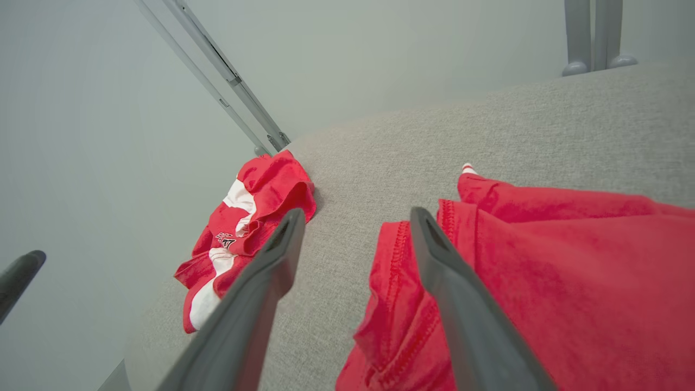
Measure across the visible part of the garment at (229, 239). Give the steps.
Actual size ~ 20.8 cm
Edge pixels: (184, 284), (302, 167)
Size in pixels = sqrt((302 - 184)**2 + (284 - 167)**2) = 166 px
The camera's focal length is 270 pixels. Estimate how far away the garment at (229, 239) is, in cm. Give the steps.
Depth = focal length * actual size / size in pixels = 270 * 20.8 / 166 = 33.8 cm
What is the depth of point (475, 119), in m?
0.29
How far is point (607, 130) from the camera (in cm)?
19.2
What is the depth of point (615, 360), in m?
0.08
